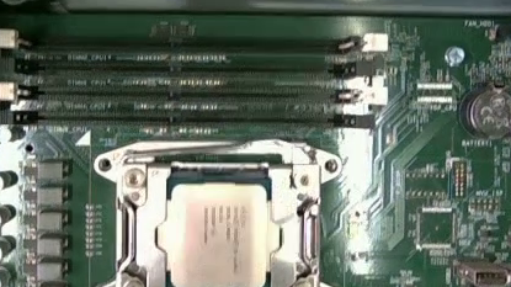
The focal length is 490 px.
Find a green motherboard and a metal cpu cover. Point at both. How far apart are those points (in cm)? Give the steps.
Green motherboard: pixel (436, 237), depth ≈ 20.4 cm
Metal cpu cover: pixel (223, 222), depth ≈ 19.5 cm
Gap across the image ≈ 9.1 cm
Depth gap = 20.4 - 19.5 = 0.9 cm
Distance = sqrt(gap across the image^2 + depth gap^2) = sqrt(9.1^2 + 0.9^2) = 9.1 cm
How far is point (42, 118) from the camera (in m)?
0.201
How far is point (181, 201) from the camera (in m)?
0.196
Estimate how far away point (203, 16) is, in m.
0.204
